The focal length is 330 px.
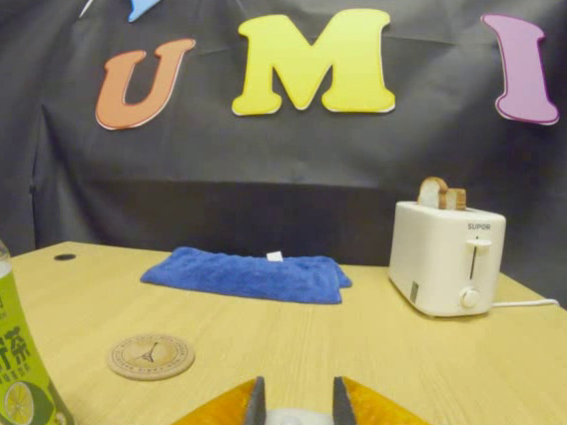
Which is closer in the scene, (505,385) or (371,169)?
(505,385)

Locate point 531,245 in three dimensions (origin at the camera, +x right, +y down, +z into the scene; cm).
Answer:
(53.4, 6.7, 53.1)

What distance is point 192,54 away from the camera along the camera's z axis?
0.730m

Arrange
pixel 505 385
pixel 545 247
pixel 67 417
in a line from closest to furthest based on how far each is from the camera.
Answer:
pixel 67 417 → pixel 505 385 → pixel 545 247

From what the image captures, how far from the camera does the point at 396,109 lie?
1.942 feet

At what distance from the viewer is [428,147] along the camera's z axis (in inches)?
22.64

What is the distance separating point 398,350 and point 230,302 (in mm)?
252

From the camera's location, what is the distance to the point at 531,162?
503 mm

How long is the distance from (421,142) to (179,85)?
604 mm

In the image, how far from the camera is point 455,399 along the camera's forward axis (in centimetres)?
19.9

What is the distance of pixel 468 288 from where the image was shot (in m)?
0.363

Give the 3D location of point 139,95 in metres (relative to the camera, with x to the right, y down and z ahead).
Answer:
(-0.402, -0.378, 0.767)

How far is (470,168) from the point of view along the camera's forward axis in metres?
0.554

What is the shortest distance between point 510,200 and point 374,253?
0.326 metres

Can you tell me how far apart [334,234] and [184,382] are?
48.0cm

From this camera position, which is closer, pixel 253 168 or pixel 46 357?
pixel 46 357

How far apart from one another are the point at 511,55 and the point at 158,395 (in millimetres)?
844

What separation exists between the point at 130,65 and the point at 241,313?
869mm

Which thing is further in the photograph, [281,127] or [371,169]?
[281,127]

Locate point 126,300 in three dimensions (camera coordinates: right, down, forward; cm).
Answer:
(-24.1, 14.5, 42.4)

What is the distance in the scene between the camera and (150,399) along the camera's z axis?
0.203m

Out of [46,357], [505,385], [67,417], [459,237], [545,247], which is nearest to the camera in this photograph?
[67,417]

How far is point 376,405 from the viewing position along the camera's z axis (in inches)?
3.83
